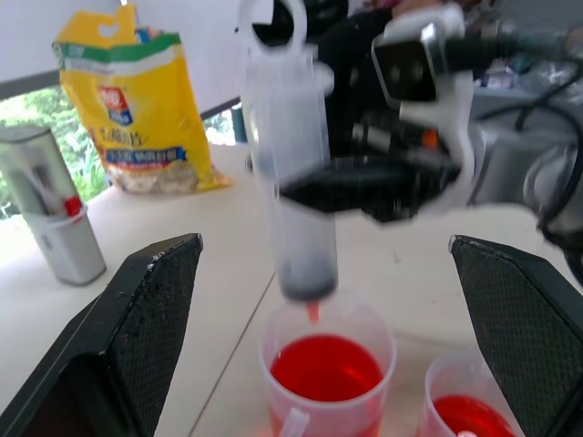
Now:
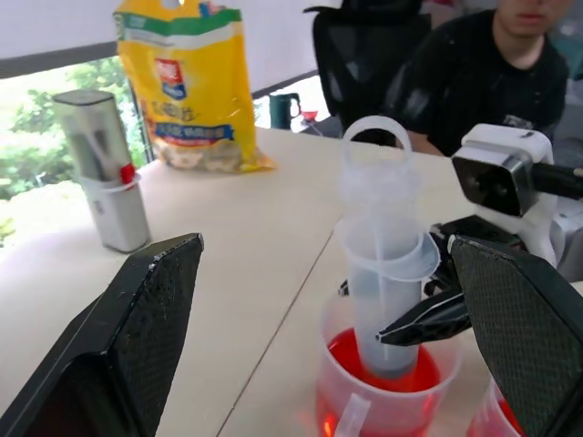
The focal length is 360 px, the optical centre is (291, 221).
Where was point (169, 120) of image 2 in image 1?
[119, 146]
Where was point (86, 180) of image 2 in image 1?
[31, 216]
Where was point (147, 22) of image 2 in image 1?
[85, 51]
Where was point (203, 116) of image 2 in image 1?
[152, 139]
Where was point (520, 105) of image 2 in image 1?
hidden
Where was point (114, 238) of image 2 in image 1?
[67, 271]
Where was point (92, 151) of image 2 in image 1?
[33, 187]
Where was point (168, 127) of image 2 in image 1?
[118, 153]
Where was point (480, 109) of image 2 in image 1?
hidden
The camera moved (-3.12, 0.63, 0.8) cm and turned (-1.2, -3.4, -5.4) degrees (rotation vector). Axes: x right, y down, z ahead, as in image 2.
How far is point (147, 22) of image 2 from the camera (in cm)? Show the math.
Same point in image 1: (85, 51)
Lens distortion: small
With the camera's turn undone = (85, 51) rotated by (1.2, 3.4, 5.4) degrees = (127, 30)
Disparity in x = 127 - 147 = -20 px
Pixels from centre = 127 - 291 = -164 px
Depth = (focal length * move right - pixels from centre * move ahead) / disparity = (360 * (-3.12) - (-164) * 0.8) / (-20) = (-1123.2 - (-131.2)) / (-20) = -992 / (-20) = 49.6 cm
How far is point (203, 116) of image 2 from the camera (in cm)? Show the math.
Same point in image 1: (152, 139)
Lens distortion: small
With the camera's turn undone = (152, 139) rotated by (1.2, 3.4, 5.4) degrees = (184, 121)
Disparity in x = 184 - 203 = -19 px
Pixels from centre = 184 - 291 = -107 px
Depth = (focal length * move right - pixels from centre * move ahead) / disparity = (360 * (-3.12) - (-107) * 0.8) / (-19) = (-1123.2 - (-85.6)) / (-19) = -1037.6 / (-19) = 54.6 cm
